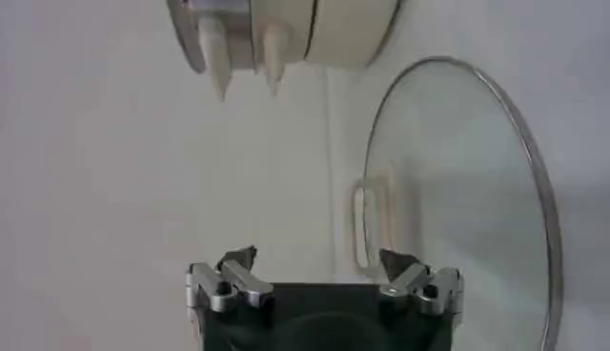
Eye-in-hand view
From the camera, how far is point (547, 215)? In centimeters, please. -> ~16 cm
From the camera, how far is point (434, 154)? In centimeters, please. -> ~27 cm
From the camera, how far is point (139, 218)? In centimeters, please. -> ~60 cm
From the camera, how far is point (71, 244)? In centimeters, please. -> ~58 cm
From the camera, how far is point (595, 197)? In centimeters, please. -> ~14 cm
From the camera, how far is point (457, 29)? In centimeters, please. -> ~23 cm
